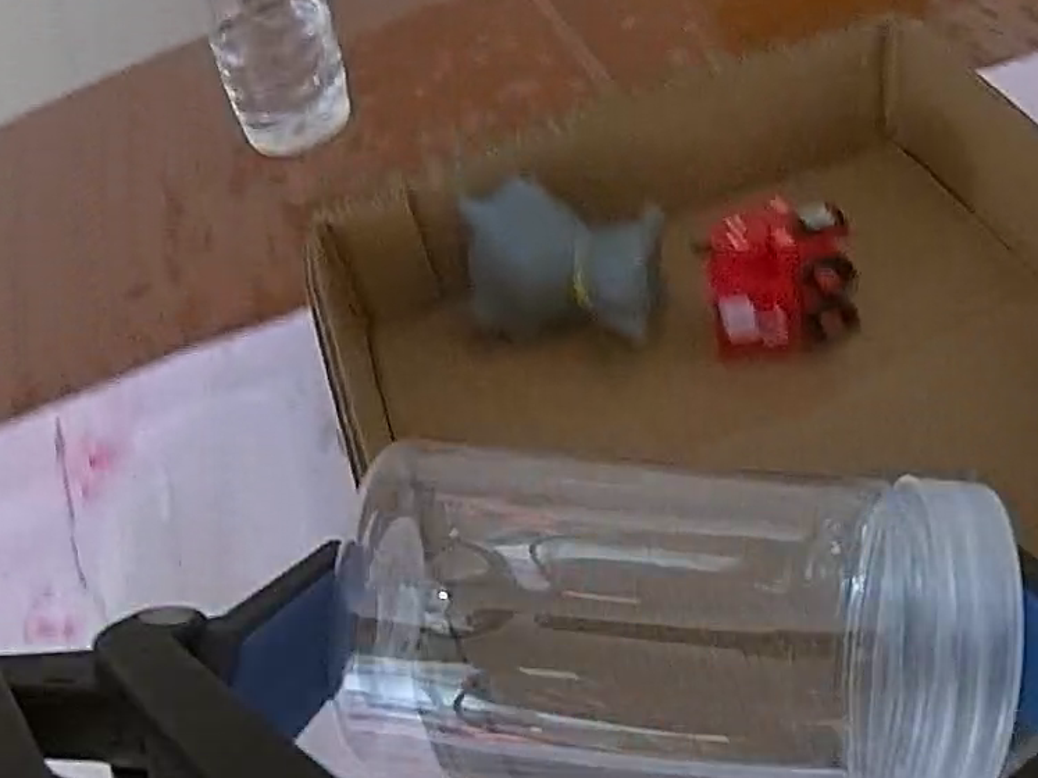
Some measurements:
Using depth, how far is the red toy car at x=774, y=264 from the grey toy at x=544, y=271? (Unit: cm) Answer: 8.0
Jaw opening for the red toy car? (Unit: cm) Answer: 4.8
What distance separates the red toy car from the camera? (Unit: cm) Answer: 33.7
